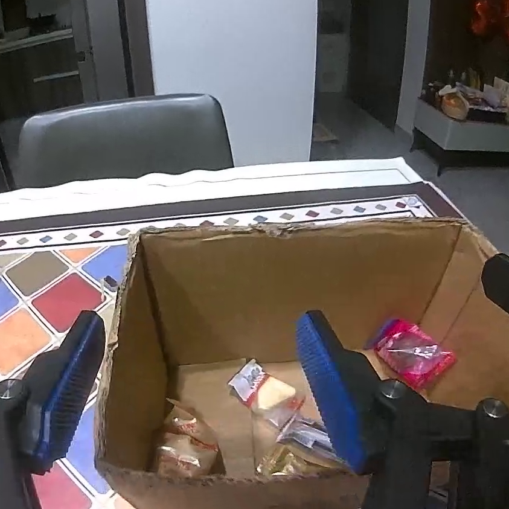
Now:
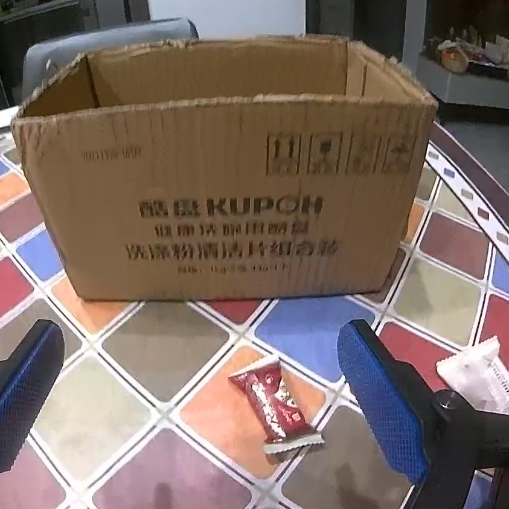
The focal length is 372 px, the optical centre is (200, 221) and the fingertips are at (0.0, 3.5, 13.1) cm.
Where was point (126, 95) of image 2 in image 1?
[194, 289]
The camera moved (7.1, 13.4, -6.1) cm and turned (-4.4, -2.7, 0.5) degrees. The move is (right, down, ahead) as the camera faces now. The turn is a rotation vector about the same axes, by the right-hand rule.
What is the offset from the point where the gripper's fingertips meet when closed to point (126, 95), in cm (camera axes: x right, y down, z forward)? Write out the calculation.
In image 1: (194, 289)
Lens distortion: small
Corrected for the turn = (194, 289) rotated by (4.4, 2.7, -0.5) degrees = (212, 260)
Shift in y = 260 - 95 = 165 px
Pixels from centre = 260 - 221 = 39 px
Depth = (focal length × move down - pixels from centre × move ahead) / shift = (372 × 13.4 - 39 × (-6.1)) / 165 = (4984.8 - (-237.9)) / 165 = 5222.7 / 165 = 31.7 cm
Right of the camera ≈ -6.6 cm
Down from the camera ≈ -11.3 cm
Offset = (right, down, depth) - fingertips = (-6.6, -11.3, 31.7) - (0.0, 3.5, 13.1) = (-6.6, -14.8, 18.6) cm
Between the fingers? no
